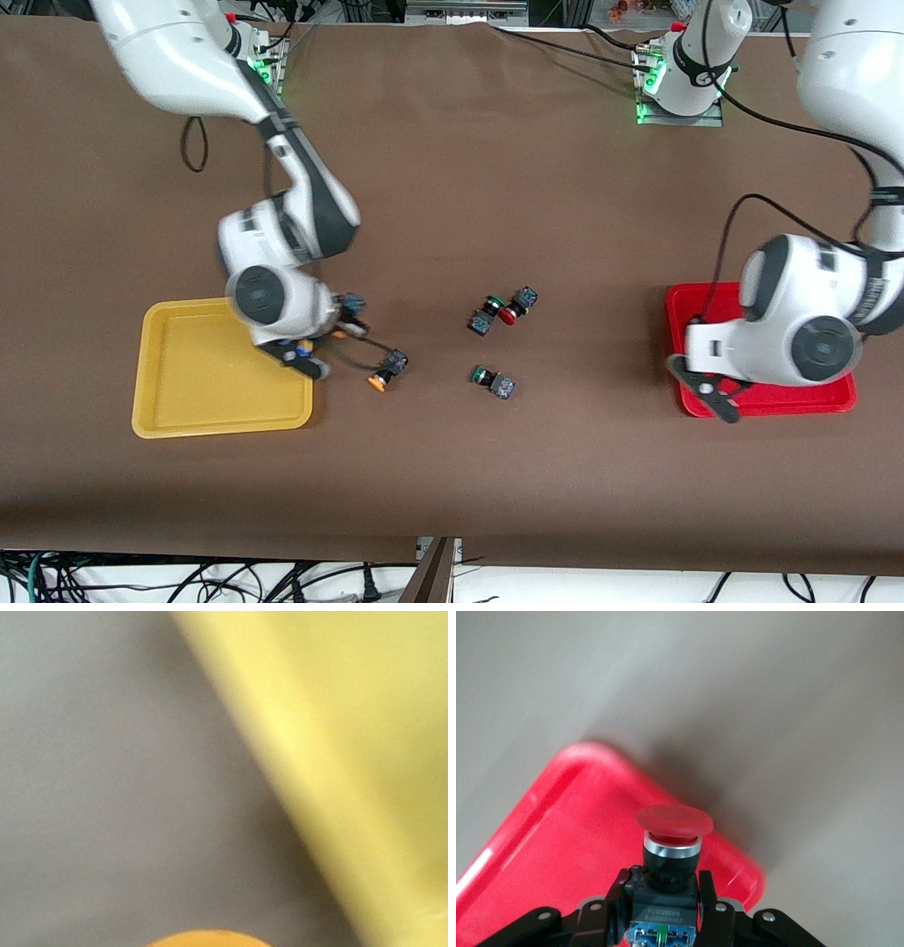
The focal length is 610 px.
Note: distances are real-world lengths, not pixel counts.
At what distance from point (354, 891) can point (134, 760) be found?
9.6 cm

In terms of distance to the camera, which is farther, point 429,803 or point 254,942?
point 429,803

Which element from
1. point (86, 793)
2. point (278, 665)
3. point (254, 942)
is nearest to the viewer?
point (254, 942)

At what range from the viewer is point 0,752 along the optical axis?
0.22m

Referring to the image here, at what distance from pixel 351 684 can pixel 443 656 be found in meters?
0.03

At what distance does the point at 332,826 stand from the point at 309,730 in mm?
34

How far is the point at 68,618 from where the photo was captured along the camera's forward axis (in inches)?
8.41

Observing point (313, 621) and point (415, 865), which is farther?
point (415, 865)

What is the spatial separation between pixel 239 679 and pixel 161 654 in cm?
3.3

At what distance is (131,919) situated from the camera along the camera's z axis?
0.24m

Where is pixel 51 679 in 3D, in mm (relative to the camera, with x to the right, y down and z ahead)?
(-60, -34, 219)

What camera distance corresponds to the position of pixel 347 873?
0.22 meters

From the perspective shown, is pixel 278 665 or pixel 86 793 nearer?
pixel 278 665

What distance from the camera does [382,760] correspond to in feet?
0.74

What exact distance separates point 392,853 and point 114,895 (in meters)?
0.11

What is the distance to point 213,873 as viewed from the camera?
0.778ft

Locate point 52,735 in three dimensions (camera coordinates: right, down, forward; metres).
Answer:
(-0.061, -0.016, 0.223)

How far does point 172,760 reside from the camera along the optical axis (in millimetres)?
226

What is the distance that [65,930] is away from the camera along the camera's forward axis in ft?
0.79

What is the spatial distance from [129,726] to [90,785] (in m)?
0.03

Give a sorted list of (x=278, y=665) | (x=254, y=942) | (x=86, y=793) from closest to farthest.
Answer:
1. (x=254, y=942)
2. (x=278, y=665)
3. (x=86, y=793)

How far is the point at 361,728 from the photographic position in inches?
8.81

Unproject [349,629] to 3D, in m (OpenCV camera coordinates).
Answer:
(0.043, -0.051, 0.215)
